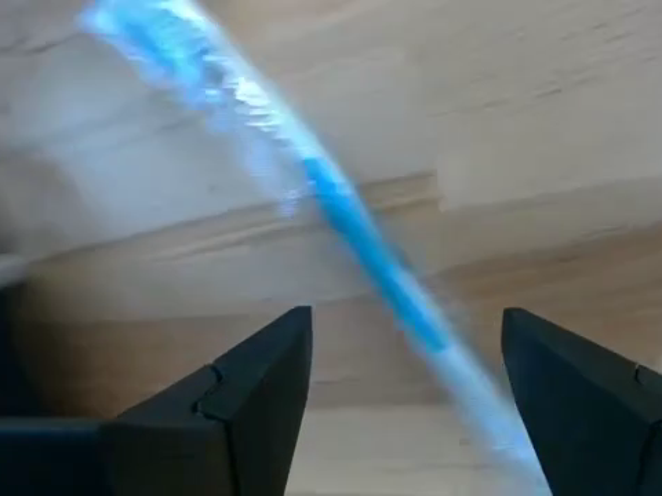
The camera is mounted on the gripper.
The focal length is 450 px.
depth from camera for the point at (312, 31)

Approx. 12.1 centimetres.

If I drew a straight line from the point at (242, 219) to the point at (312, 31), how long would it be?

Approx. 5.8 centimetres.

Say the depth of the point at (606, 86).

Approx. 9.9 centimetres.

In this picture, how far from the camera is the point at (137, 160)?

Approx. 15.0 centimetres.

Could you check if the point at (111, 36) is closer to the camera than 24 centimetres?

Yep.

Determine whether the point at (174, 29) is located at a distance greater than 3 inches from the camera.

Yep.

